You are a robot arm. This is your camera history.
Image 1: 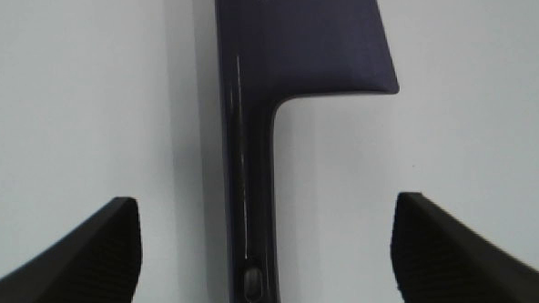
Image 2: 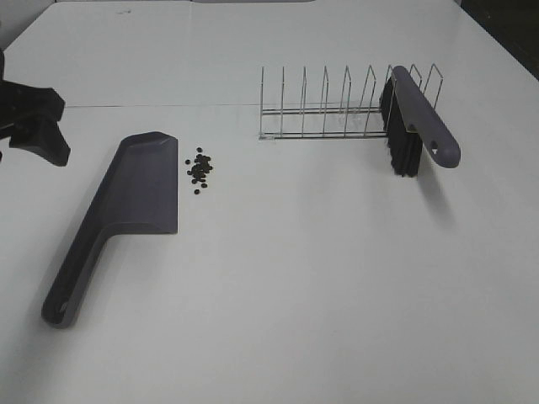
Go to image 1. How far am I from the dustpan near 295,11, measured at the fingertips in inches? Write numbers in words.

nine inches

